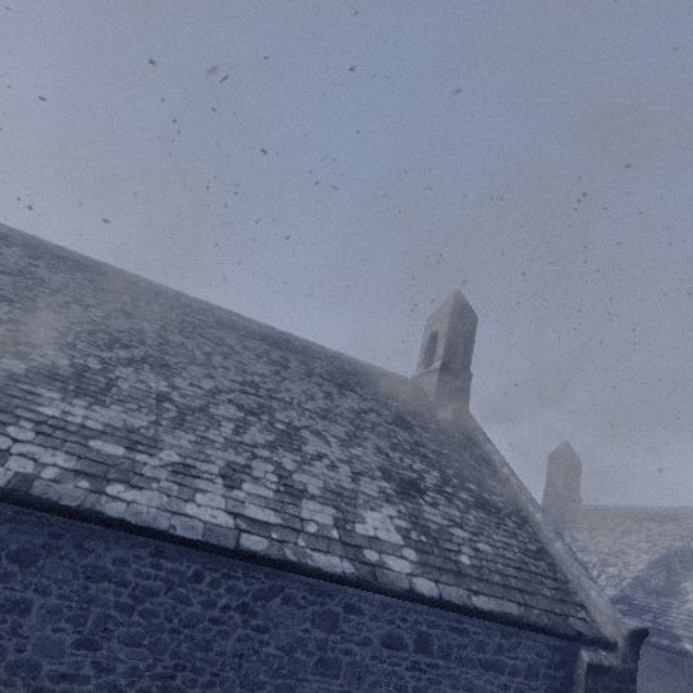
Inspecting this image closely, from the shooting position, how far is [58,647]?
572cm

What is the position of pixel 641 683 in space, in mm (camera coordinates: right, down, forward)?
(10147, 11689, 16280)

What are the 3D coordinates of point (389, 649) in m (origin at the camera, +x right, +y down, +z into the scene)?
(0.67, 4.86, 7.36)

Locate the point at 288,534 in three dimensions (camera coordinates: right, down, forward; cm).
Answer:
(-95, 307, 746)

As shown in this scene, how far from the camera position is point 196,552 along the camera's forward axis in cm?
670

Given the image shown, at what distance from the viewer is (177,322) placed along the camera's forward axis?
1249 cm

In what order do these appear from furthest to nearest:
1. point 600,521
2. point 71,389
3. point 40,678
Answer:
point 600,521 > point 71,389 > point 40,678

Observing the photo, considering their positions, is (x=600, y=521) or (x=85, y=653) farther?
(x=600, y=521)

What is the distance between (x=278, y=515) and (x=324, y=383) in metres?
5.62

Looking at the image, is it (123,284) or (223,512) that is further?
(123,284)

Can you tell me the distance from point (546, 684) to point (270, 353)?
9.54 m

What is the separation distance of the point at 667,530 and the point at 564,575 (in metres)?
16.6

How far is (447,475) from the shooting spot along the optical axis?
11.6 meters

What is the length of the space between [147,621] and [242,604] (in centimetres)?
131

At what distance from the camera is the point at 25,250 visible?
1252 cm

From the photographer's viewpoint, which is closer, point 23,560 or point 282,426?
point 23,560

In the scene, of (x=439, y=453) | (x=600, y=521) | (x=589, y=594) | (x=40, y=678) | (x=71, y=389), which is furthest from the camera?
(x=600, y=521)

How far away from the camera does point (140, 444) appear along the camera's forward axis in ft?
25.3

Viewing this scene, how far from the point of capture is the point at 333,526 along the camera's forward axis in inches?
320

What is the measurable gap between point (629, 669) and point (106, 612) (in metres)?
9.06

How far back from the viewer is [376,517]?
8.91 metres

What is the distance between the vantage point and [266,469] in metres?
8.65

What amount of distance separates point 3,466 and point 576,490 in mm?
31821
